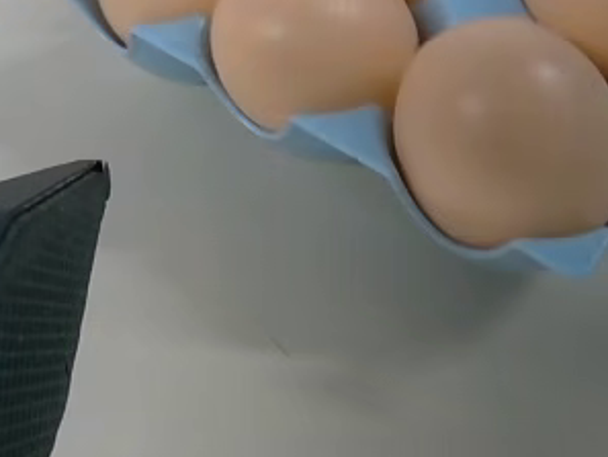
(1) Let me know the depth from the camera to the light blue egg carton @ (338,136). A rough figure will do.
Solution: About 0.14 m
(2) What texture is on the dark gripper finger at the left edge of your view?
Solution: Fine ridges in a grid-like pattern
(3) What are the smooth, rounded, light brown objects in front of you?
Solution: Eggs
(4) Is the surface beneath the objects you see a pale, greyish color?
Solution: Yes
